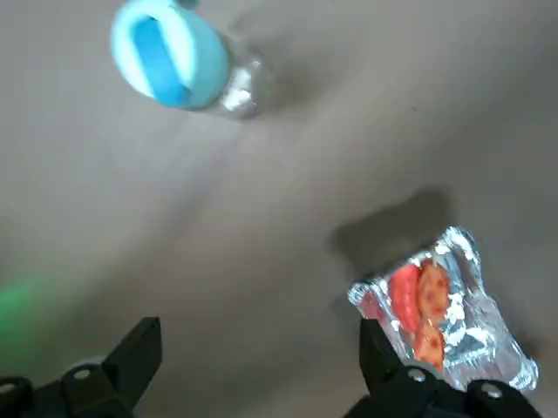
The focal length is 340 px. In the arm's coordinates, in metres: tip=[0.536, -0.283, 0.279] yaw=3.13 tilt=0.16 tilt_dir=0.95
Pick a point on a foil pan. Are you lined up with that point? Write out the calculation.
Foil pan: pixel (481, 350)
Where the gripper would land: (298, 196)
Error right in the picture ≈ 0.243 m
Error up in the picture ≈ -0.200 m
Picture right, in the arm's axes = (cos(yaw), sin(yaw)) = (cos(3.13), sin(3.13)) = (-1.000, 0.012)
Picture up, in the arm's axes = (-sin(yaw), cos(yaw)) = (-0.012, -1.000)
Move = error right * picture right + error up * picture up = 0.243 * (-1.000, 0.012) + (-0.200) * (-0.012, -1.000) = (-0.241, 0.203) m
Goal = tip + move = (0.536, -0.283) + (-0.241, 0.203) = (0.295, -0.080) m
Length of the move = sqrt((-0.241)^2 + 0.203^2) = 0.315 m
Lined up (within 0.02 m)? 0.315 >= 0.02, so no
